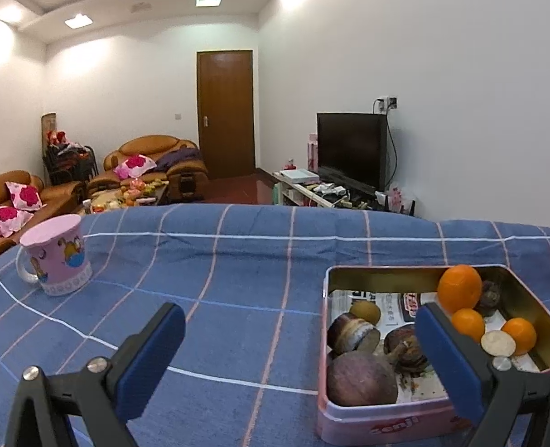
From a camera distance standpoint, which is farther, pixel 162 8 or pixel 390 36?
pixel 162 8

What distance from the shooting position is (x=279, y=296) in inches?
11.06

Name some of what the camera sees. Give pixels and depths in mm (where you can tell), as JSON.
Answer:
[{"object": "pink tin box", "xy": [379, 421], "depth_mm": 113}, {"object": "pink cartoon mug", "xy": [55, 256]}]

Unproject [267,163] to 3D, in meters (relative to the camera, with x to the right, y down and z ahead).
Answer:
(-0.118, -0.897, 4.082)

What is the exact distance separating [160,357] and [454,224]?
33.7cm

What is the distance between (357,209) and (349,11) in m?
1.561

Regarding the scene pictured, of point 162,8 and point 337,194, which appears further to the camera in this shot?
point 162,8

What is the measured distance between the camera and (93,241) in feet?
1.272

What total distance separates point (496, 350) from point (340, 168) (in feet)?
5.947

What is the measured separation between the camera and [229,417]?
0.154m

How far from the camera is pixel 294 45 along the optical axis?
2.628m

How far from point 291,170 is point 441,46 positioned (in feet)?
5.167

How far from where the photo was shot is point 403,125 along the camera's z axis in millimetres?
1398

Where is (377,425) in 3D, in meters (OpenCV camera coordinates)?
(0.053, 0.111, 0.114)

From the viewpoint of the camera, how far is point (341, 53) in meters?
1.844

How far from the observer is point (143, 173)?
3097 mm

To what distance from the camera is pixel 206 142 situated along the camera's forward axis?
4133 mm

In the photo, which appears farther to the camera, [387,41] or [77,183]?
[77,183]
